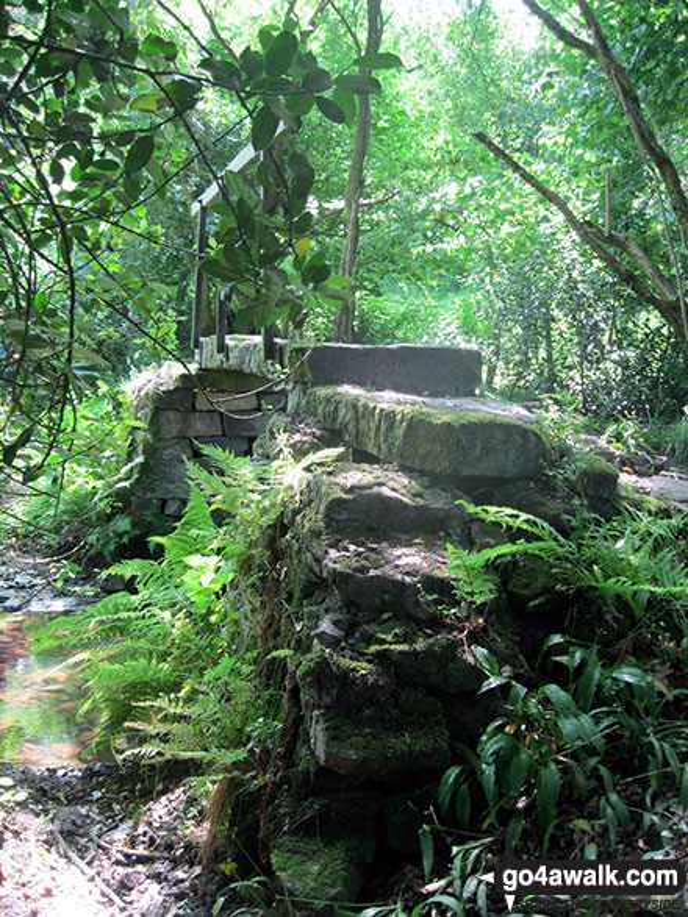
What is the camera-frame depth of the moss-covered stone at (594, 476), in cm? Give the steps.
Edge pixels: (596, 454), (596, 500)
Real span across the view ≈ 20.5 cm
Span in pixels = 500 - 454 = 46 px
Focal length ≈ 730 px
Distance = focal length * real span / span in pixels = 730 * 20.5 / 46 = 325.3 cm
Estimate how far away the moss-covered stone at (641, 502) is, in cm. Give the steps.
Edge pixels: (618, 496), (671, 510)
Real span across the view ≈ 24.7 cm
Span in pixels = sqrt((671 - 618)^2 + (510 - 496)^2) = 55 px
Distance = focal length * real span / span in pixels = 730 * 24.7 / 55 = 327.8 cm
